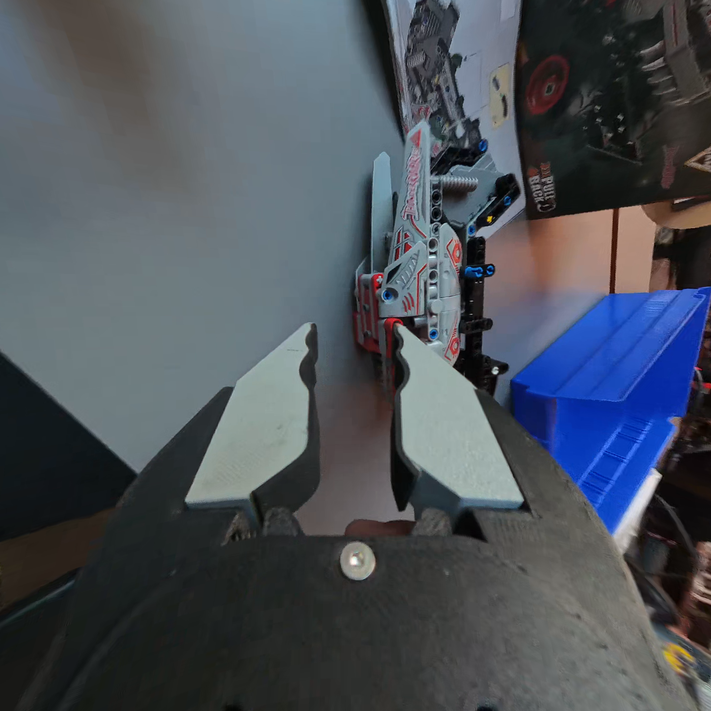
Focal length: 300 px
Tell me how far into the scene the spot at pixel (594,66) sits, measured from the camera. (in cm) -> 20.4 cm
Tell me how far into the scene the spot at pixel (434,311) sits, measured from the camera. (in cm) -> 16.2 cm
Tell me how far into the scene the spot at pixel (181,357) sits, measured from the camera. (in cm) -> 15.5 cm
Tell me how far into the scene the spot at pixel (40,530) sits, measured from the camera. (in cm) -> 25.0 cm
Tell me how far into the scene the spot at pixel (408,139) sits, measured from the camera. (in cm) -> 15.5 cm
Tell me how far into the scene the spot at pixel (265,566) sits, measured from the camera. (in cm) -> 4.9 cm
